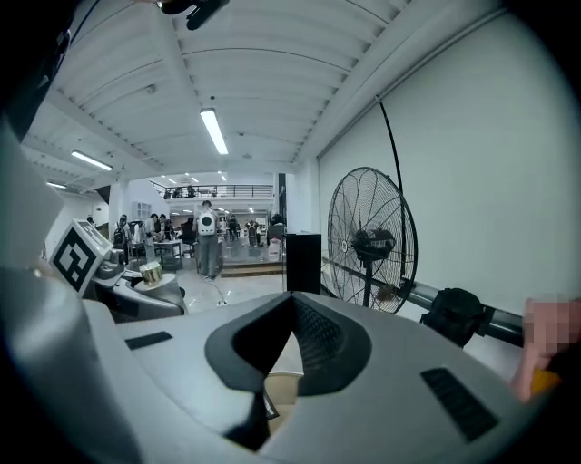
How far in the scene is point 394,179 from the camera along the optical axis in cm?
115.3

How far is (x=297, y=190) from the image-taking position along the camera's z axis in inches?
149.32

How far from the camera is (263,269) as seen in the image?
10.770 ft

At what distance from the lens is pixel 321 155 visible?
2719 mm

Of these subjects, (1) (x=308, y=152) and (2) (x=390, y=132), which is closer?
(2) (x=390, y=132)

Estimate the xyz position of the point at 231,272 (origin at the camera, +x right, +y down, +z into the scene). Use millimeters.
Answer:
(-1506, 1135, 3081)

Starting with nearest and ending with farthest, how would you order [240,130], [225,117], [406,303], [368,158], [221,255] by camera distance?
[406,303] < [368,158] < [225,117] < [240,130] < [221,255]

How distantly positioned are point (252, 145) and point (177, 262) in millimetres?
3684

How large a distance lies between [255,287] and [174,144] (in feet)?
11.667

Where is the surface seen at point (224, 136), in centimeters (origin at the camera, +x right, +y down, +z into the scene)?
(-138.9, -183.5, 233.4)

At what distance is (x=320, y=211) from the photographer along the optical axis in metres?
2.872

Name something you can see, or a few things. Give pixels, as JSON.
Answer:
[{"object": "container", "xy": [152, 272]}]

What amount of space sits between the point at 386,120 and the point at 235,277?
3.771 meters

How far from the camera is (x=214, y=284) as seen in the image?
2.467 metres

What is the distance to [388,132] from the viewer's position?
3.665ft

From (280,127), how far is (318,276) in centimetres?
263.8

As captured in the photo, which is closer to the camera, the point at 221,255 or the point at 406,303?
the point at 406,303

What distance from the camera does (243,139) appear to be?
2.534 metres
